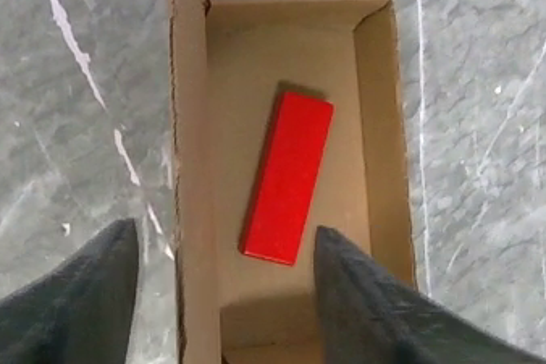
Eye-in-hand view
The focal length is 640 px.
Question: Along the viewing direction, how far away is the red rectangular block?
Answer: The depth is 0.326 meters.

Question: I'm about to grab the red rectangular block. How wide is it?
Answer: Somewhere near 0.030 meters.

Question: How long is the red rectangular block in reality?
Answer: I make the red rectangular block about 0.086 meters.

